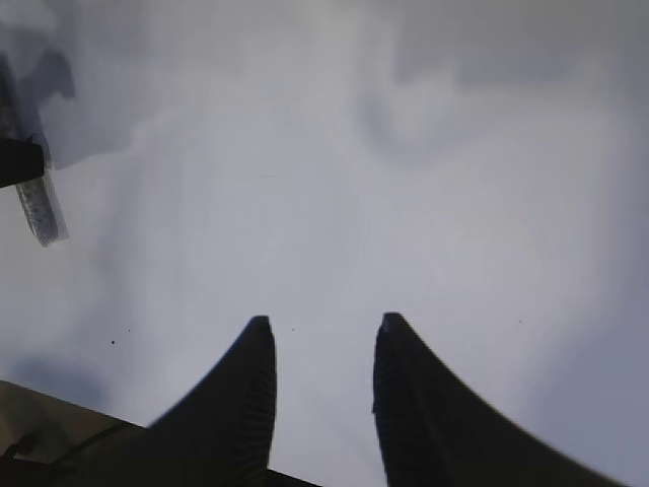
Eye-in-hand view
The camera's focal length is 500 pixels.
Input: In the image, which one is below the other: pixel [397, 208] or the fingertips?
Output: The fingertips
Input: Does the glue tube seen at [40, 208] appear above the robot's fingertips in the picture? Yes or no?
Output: Yes
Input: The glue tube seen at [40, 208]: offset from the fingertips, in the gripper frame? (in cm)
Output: Left: 19.2 centimetres / down: 6.1 centimetres / forward: 22.9 centimetres
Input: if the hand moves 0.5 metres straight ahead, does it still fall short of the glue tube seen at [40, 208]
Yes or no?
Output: No
